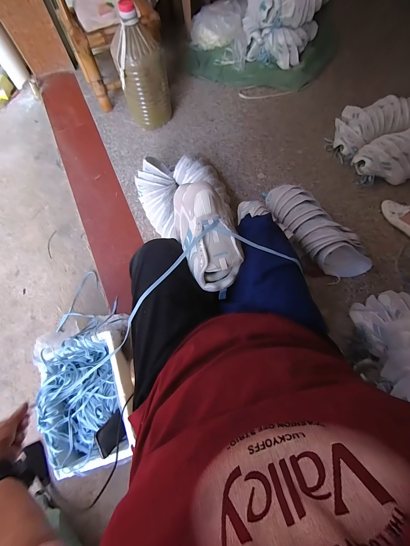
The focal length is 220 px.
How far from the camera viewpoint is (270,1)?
1075mm

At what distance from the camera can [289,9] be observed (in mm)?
1058

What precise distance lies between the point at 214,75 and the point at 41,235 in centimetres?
123.7

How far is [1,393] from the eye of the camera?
86.4cm

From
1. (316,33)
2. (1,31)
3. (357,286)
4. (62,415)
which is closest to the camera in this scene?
(62,415)

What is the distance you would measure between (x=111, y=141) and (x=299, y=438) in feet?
4.335

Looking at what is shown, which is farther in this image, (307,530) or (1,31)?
(1,31)

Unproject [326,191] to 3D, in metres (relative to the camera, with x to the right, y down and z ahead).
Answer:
(0.565, -0.379, 1.042)

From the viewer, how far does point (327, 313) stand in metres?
0.873

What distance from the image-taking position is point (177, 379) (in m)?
0.333

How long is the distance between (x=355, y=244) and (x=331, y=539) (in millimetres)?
885

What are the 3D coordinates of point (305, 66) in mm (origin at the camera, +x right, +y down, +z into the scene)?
(555, -1137, 1238)

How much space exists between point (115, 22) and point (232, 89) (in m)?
0.593

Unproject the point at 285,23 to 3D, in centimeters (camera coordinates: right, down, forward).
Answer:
(39.8, -123.0, 110.8)

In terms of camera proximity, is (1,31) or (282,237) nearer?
(282,237)

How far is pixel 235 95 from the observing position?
3.922 ft

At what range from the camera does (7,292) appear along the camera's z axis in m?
0.946

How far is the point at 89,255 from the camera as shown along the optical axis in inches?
37.52

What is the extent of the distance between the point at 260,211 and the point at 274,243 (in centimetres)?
39.8

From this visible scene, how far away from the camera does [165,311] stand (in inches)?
16.97

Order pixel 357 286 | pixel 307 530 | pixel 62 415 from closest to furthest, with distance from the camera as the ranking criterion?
pixel 307 530, pixel 62 415, pixel 357 286

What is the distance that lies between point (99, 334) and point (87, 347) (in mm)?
63

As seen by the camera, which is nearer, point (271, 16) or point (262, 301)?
point (262, 301)
